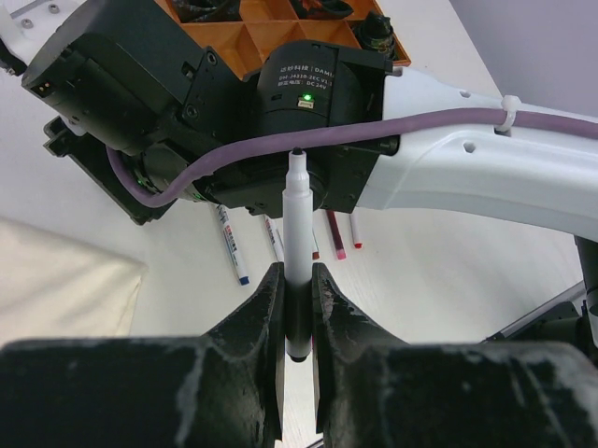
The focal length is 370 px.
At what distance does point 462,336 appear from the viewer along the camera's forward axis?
47.5 centimetres

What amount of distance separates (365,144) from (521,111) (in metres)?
0.079

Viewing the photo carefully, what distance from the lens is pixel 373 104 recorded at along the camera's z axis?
17.6 cm

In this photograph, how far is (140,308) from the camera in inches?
13.43

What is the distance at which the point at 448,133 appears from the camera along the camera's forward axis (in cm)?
16.4

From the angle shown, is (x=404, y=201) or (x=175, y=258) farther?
(x=175, y=258)

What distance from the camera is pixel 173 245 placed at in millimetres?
373

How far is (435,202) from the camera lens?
0.192m

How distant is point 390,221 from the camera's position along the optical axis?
500 mm

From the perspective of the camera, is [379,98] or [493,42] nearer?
[379,98]

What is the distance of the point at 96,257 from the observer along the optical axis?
328 mm

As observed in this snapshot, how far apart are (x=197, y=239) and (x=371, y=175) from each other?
0.859ft

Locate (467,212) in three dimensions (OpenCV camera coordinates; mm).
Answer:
(89, -6, 199)

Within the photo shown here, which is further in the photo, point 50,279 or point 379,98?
point 50,279

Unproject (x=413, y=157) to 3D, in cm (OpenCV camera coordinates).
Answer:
(4.8, -2.9, 16.1)

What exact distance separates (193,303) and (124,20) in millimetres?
272

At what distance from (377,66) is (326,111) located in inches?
1.57

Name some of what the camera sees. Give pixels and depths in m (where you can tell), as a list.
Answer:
- white pen (297,224): 0.107 m
- purple cable (448,121)
